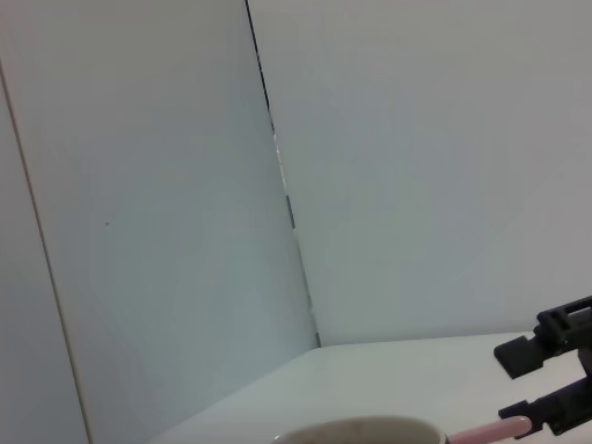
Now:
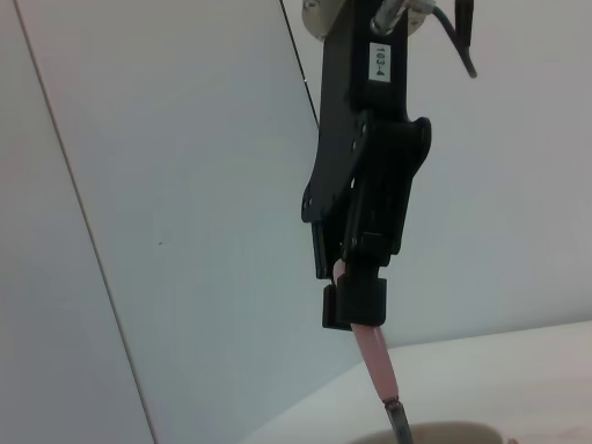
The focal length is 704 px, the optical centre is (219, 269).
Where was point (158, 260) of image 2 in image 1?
[101, 241]
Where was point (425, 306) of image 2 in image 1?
[361, 306]
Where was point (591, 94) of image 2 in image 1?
[533, 112]
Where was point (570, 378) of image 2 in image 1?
[495, 383]
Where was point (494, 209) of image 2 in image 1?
[433, 216]
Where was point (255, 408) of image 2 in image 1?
[189, 397]
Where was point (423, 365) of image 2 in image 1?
[355, 364]
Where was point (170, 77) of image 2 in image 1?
[127, 56]
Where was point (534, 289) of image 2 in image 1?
[465, 296]
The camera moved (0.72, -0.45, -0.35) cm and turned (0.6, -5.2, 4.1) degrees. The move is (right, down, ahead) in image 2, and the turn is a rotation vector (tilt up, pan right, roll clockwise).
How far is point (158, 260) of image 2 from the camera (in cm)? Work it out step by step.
Same point in image 1: (101, 241)
Lens distortion: small
With the camera's turn undone = (101, 241) rotated by (-0.6, 5.2, -4.1) degrees = (164, 255)
Shift in x = 164 − 158 = 6 px, too small to triangulate
Depth ≈ 69.9 cm
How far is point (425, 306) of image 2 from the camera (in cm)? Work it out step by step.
Same point in image 1: (361, 306)
Lens distortion: small
With the camera's turn undone = (361, 306) rotated by (-0.6, 5.2, -4.1) degrees = (432, 302)
Shift in x = 432 − 425 = 7 px, too small to triangulate
Depth ≈ 89.3 cm
